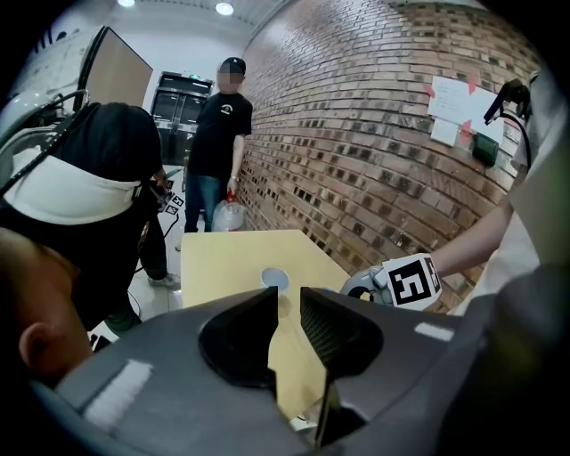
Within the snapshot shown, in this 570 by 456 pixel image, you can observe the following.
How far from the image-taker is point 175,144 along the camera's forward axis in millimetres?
3240

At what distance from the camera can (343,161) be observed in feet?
1.904

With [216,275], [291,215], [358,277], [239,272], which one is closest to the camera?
[358,277]

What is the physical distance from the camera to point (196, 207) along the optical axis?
1106mm

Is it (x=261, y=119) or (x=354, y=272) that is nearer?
(x=354, y=272)

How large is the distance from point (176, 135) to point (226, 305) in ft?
18.014

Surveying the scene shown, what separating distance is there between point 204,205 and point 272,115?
1035 millimetres

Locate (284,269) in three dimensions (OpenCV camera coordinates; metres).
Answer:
(-0.008, 0.169, 0.477)

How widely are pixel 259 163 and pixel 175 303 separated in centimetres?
139.7

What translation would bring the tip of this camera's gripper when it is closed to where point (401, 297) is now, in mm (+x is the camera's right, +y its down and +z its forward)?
(153, 52, 32)

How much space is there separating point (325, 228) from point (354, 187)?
0.806 feet

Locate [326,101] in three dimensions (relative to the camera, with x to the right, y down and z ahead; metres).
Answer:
(0.233, -0.715, 0.615)

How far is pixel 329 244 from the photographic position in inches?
25.87

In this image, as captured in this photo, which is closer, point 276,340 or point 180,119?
point 276,340

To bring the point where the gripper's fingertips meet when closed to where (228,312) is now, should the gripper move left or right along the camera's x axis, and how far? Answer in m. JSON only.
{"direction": "left", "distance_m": 0.038}

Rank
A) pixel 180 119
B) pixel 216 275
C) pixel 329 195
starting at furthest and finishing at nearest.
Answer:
pixel 180 119
pixel 329 195
pixel 216 275

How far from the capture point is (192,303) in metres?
0.257

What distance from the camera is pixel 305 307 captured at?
0.322 feet

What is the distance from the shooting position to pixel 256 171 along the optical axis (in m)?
1.289

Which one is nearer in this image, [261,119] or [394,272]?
[394,272]

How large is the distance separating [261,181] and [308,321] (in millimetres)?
1223

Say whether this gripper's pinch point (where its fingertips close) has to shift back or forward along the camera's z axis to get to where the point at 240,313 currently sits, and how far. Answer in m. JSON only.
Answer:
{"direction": "back", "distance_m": 0.049}

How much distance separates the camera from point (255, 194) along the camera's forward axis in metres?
1.296

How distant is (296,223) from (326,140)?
1.701 ft

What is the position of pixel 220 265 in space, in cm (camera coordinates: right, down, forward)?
(-21.0, 13.5, 39.1)

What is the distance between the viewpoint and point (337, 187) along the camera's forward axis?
0.615m

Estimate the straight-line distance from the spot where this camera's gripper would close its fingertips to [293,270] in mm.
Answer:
398
